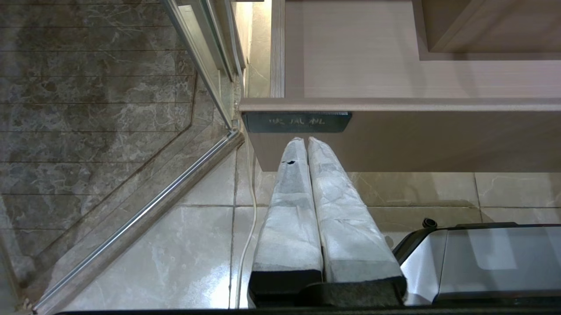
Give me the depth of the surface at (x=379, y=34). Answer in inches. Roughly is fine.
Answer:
It's 19 inches away.
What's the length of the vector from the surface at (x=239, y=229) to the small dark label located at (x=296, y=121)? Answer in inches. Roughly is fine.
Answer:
They're about 17 inches apart.
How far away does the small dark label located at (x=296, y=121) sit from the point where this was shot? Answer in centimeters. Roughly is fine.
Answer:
26 centimeters, roughly.
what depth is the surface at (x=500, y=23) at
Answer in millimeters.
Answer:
The depth is 409 millimeters.
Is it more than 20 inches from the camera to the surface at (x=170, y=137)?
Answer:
yes
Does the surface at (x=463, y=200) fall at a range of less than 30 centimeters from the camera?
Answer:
no
